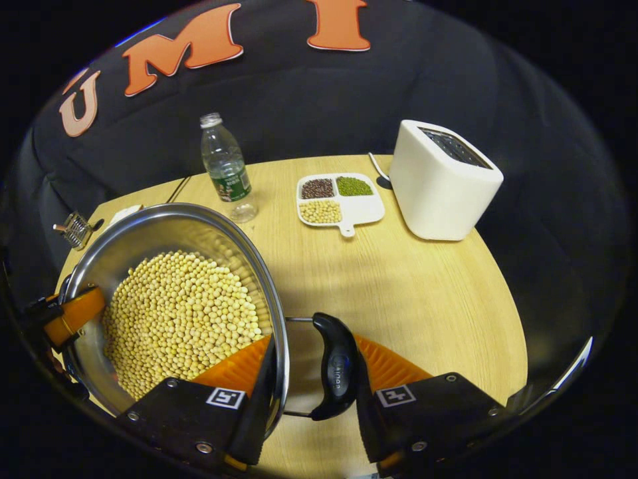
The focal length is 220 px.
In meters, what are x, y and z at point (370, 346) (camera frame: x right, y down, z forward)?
(0.033, 0.073, 0.117)

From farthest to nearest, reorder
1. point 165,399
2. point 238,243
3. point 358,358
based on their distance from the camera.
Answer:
point 238,243 → point 358,358 → point 165,399

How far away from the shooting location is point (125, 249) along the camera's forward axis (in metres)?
0.176

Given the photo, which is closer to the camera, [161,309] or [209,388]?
[209,388]

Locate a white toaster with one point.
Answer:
(442, 179)

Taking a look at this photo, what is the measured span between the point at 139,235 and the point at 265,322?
17.6 centimetres

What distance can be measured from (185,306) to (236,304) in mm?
57

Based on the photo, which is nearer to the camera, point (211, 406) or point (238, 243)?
point (211, 406)

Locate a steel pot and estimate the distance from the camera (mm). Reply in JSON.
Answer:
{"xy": [147, 233], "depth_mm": 183}

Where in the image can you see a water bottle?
[225, 166]

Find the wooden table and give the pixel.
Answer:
[413,286]

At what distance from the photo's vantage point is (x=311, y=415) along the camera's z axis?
91 mm

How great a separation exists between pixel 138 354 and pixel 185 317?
3.18 inches

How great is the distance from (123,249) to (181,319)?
0.392 ft

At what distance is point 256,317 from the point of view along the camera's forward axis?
170 millimetres

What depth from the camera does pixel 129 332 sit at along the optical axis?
0.484 feet

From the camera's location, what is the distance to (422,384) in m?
0.064

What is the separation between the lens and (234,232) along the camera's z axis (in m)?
0.153

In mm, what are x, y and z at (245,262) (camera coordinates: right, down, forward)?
(-56, 19, 161)

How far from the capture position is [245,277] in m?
0.184

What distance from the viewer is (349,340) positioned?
11.7 centimetres
